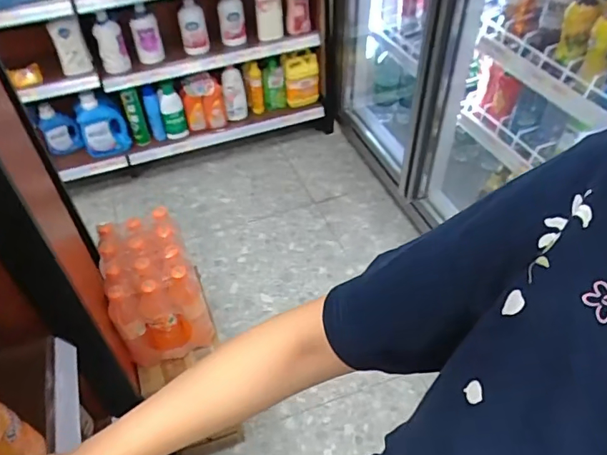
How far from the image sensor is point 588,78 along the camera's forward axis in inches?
46.43

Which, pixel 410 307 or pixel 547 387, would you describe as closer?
pixel 547 387

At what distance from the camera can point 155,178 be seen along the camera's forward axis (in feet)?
7.51

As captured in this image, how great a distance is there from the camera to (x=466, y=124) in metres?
1.63

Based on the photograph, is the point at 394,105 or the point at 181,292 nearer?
the point at 181,292

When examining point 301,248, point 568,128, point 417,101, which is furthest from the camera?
point 301,248

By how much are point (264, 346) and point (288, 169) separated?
6.924 ft

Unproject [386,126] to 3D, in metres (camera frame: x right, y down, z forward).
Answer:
(0.406, -0.502, 2.406)

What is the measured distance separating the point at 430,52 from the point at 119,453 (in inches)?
55.19

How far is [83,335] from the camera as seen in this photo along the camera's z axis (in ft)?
2.92

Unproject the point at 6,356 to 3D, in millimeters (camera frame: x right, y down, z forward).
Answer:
(-431, 188, 674)

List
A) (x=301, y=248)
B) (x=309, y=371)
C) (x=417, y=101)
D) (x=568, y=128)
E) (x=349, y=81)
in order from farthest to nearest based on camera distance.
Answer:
(x=349, y=81)
(x=301, y=248)
(x=417, y=101)
(x=568, y=128)
(x=309, y=371)

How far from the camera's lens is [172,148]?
231.2cm

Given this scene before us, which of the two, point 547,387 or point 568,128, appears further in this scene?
point 568,128

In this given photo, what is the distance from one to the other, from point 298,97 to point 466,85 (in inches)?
39.22

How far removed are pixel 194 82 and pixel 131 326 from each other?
4.692 ft

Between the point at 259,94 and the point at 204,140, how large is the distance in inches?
14.54

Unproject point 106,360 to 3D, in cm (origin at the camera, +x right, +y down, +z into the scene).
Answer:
(-38.8, 26.1, 92.5)

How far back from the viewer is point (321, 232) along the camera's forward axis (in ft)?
7.09

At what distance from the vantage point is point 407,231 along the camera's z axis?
6.911 ft

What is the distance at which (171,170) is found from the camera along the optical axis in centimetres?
235.3

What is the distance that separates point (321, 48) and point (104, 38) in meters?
0.98

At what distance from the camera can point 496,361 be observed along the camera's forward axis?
235 mm
